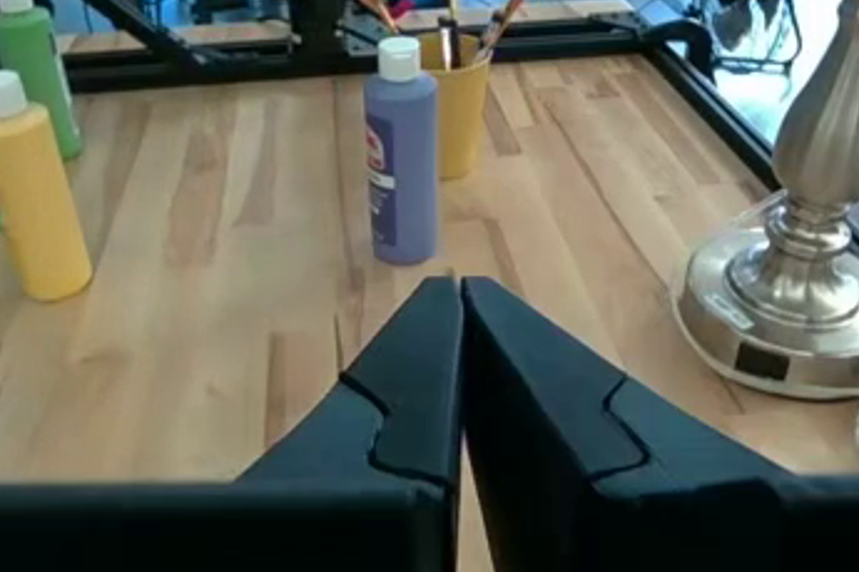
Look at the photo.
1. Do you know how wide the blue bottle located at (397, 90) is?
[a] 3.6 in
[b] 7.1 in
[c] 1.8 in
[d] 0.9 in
c
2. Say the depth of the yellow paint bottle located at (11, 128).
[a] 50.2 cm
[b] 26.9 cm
a
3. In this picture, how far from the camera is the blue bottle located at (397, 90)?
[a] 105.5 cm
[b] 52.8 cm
b
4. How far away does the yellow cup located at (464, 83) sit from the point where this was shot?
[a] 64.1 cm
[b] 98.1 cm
a
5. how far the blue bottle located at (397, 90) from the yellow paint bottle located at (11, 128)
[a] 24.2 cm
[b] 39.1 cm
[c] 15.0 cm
a
